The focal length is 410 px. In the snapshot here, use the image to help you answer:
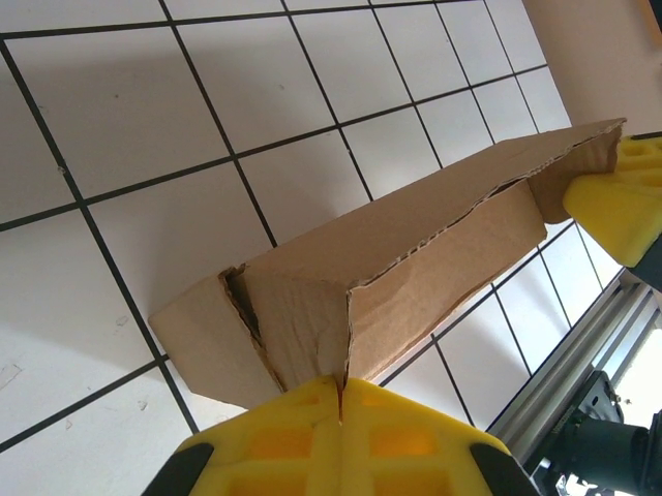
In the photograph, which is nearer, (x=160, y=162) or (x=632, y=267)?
(x=632, y=267)

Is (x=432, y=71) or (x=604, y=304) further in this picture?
(x=604, y=304)

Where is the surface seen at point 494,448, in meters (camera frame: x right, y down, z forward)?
(0.025, 0.030, 0.062)

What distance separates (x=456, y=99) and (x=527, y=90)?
0.15 meters

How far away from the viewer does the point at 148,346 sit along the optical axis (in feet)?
0.77

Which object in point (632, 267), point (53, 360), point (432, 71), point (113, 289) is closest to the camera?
point (632, 267)

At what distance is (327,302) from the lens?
8.1 cm

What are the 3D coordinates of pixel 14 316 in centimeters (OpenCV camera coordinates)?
(-15.9, 3.4, 20.5)

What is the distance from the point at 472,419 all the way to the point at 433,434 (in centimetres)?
33.6

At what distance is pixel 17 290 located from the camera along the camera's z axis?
20.8cm

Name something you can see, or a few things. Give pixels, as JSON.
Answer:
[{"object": "paper box", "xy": [414, 258]}]

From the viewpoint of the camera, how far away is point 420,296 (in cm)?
14.4

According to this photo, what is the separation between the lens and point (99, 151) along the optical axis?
24.0cm

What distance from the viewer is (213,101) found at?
28.4 centimetres

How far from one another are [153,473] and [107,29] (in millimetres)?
268

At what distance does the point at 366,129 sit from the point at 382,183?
0.05m

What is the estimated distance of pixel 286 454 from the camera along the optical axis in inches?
2.86

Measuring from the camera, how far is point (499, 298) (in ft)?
1.35
